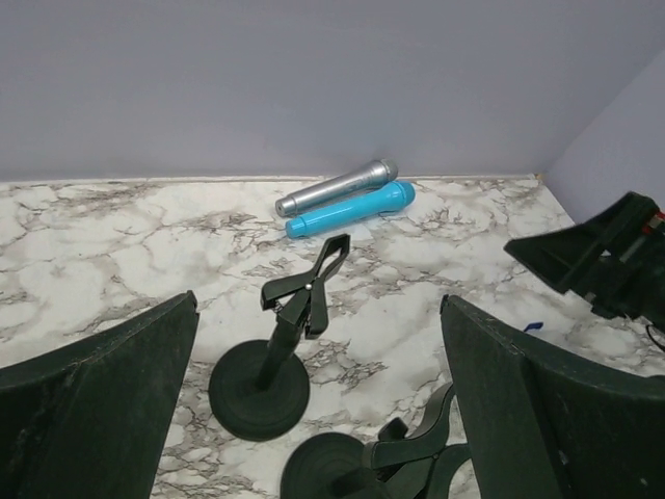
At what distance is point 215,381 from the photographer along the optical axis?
0.431 m

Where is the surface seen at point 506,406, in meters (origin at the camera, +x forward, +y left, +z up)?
(0.094, -0.040, -0.035)

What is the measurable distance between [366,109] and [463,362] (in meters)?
0.549

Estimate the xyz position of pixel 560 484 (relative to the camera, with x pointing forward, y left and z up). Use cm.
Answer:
(7.3, -4.1, -4.2)

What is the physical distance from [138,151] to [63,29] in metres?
0.166

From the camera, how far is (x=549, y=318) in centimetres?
65.6

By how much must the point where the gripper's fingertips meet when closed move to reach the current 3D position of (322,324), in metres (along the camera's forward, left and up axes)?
(0.123, 0.002, -0.028)

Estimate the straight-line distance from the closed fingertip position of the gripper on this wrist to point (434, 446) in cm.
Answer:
13.4

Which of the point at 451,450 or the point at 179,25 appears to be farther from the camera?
the point at 179,25

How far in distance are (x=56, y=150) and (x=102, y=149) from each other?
0.166 ft

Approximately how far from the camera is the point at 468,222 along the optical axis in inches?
29.08

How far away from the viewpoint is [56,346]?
413mm

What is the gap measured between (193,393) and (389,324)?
10.27 inches

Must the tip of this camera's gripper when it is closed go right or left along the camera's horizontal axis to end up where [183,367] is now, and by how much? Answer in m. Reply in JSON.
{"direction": "left", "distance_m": 0.045}

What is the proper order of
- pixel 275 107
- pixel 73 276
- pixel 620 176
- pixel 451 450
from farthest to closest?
pixel 620 176
pixel 275 107
pixel 73 276
pixel 451 450

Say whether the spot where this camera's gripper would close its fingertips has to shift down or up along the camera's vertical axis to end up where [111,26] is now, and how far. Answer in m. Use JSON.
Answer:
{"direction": "up", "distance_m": 0.252}

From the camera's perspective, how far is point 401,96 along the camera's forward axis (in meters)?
0.612

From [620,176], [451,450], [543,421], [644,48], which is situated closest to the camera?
[543,421]

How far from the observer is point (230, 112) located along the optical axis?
541 mm

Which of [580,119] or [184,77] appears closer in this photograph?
[184,77]

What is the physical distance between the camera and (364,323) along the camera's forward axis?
21.35 inches

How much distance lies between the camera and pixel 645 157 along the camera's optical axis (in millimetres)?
755

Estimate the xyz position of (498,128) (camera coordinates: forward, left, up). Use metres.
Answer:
(0.751, -0.302, 0.234)

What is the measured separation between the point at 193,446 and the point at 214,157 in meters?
0.385

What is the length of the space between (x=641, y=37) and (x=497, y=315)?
1.738 feet

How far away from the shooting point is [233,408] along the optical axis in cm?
41.8

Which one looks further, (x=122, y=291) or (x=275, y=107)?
(x=275, y=107)
